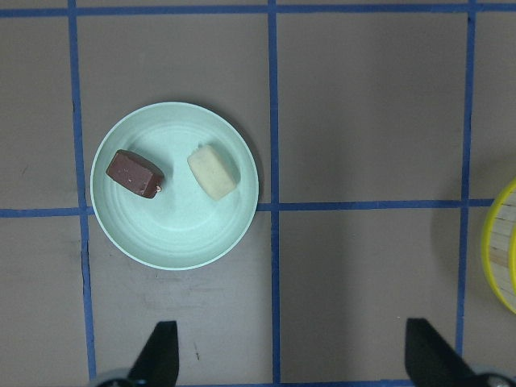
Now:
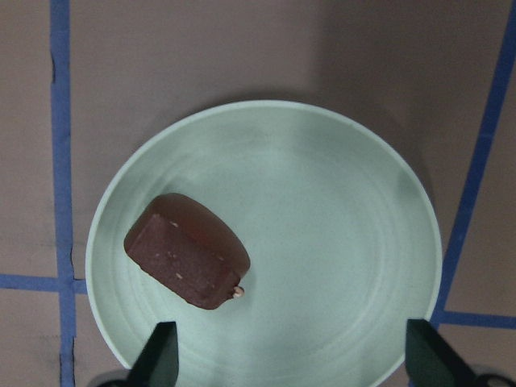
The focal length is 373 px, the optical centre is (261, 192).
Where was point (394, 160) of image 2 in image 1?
[221, 121]
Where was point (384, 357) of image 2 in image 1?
[243, 224]
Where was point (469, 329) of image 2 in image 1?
[296, 212]
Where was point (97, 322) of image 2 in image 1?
[97, 217]
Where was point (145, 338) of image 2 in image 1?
[122, 231]
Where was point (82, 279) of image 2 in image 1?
[90, 204]
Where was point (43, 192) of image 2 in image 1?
[70, 163]
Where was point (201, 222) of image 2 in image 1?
[139, 158]
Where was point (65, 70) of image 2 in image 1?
[78, 106]
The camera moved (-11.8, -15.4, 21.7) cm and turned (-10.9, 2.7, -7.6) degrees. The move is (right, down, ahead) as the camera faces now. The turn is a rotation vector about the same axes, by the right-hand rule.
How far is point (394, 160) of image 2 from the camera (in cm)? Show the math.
Match in image 1: (221, 121)
Lens distortion: small
Without the rotation = (221, 121) rotated by (10.9, -2.7, 7.6) degrees = (216, 37)
Shift in x = 216 - 394 = -178 px
Pixels from centre = 216 - 261 = -45 px
Depth = (focal length * move right - pixels from centre * move ahead) / shift = (373 * (-11.8) - (-45) * 21.7) / (-178) = (-4401.4 - (-976.5)) / (-178) = -3424.9 / (-178) = 19.2 cm
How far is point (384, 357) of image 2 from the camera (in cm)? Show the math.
Match in image 1: (243, 224)
Lens distortion: small
Without the rotation = (243, 224) rotated by (10.9, -2.7, 7.6) degrees = (226, 149)
Shift in y = 149 - 357 = -208 px
Pixels from centre = 149 - 192 = -43 px
Depth = (focal length * move down - pixels from centre * move ahead) / shift = (373 * (-15.4) - (-43) * 21.7) / (-208) = (-5744.2 - (-933.1)) / (-208) = -4811.1 / (-208) = 23.1 cm
